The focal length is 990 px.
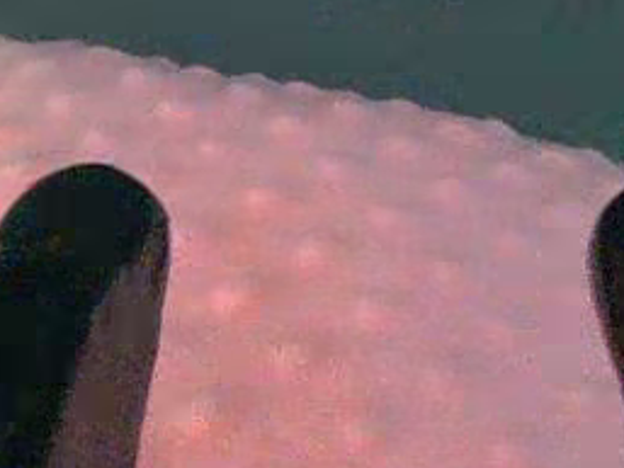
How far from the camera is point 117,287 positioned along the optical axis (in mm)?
82

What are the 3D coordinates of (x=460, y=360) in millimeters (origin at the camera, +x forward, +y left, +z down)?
(201, -30, 25)

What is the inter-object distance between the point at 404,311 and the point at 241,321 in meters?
0.033

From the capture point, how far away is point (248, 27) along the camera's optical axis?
0.337 metres

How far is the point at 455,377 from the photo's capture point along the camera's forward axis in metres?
0.199

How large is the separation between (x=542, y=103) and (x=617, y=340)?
25.7 centimetres

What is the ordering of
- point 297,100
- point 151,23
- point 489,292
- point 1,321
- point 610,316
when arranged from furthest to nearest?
point 151,23 → point 297,100 → point 489,292 → point 610,316 → point 1,321

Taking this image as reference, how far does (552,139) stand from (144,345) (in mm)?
268

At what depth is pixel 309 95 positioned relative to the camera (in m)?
0.245

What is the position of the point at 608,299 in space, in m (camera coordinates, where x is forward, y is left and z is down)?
(0.105, -0.031, 0.007)

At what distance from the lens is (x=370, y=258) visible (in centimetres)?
21.2

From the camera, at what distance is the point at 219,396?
0.191 metres

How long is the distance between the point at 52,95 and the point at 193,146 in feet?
0.134

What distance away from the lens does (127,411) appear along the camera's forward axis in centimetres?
8.8

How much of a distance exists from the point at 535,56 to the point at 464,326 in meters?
0.182

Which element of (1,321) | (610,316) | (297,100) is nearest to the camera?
(1,321)

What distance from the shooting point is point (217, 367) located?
0.194 meters

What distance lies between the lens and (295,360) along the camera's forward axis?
196mm

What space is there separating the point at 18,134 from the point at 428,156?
9.7 centimetres

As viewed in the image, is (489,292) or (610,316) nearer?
(610,316)

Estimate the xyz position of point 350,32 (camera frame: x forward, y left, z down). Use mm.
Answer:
(344, -14, -71)

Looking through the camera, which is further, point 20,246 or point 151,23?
point 151,23

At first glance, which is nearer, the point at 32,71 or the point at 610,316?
the point at 610,316
